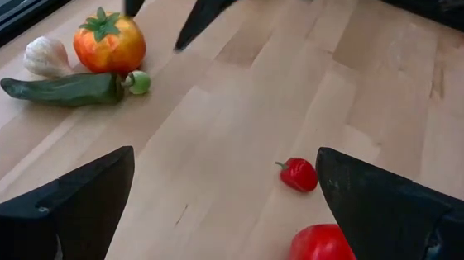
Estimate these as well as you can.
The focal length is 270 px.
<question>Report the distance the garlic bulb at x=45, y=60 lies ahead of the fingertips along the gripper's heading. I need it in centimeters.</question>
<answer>Around 20.7 cm forward.</answer>
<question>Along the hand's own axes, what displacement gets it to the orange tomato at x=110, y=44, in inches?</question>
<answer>Go 4.4 in to the left, 1.1 in up and 8.0 in forward.</answer>
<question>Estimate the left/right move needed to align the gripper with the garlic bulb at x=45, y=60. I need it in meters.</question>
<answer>Best guess: 0.188 m to the left.</answer>
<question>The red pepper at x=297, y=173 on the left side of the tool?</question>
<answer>No.</answer>
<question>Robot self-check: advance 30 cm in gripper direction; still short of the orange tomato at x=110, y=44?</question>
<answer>No.</answer>
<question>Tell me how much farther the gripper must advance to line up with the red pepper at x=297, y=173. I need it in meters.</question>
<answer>0.136 m from the fingertips.</answer>
